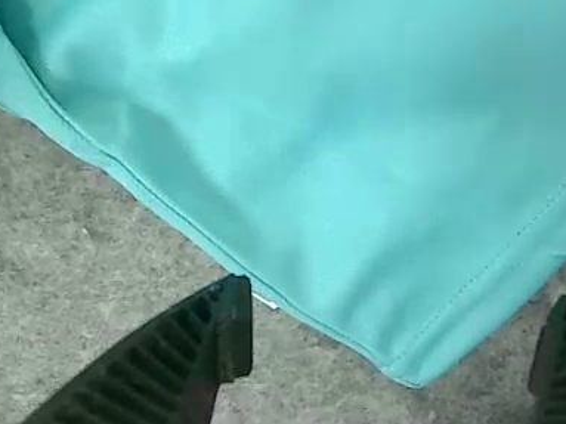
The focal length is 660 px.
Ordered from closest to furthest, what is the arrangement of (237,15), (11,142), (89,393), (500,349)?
(89,393) < (237,15) < (11,142) < (500,349)

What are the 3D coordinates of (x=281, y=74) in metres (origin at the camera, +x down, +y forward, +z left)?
(-0.039, 0.185, 0.000)

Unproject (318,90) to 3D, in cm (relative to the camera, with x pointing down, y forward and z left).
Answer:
(-3.4, 18.8, -1.0)

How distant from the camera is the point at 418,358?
8.66 inches

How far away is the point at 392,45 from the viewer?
182 millimetres

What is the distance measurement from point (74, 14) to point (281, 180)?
74 millimetres

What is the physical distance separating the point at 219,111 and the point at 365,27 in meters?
0.048

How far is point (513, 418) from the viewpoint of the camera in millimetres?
251

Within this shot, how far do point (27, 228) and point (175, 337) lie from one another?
0.127 m

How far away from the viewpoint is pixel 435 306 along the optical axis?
214mm

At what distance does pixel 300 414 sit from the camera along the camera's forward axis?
0.827ft

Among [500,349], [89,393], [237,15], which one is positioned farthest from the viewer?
[500,349]

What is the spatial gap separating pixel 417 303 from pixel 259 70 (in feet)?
0.294

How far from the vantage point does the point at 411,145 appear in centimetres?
19.5

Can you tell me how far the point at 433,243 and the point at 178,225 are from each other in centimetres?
7.8

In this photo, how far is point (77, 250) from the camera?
0.731 feet

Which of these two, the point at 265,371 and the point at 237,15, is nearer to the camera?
the point at 237,15

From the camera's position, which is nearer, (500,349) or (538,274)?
(538,274)

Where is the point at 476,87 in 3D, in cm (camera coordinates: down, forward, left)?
(-3.5, 18.7, -5.5)

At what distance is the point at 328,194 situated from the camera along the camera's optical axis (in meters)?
0.201

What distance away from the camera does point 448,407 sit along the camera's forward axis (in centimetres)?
24.9

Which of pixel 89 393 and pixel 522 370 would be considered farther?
pixel 522 370

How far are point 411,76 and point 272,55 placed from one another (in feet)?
0.130
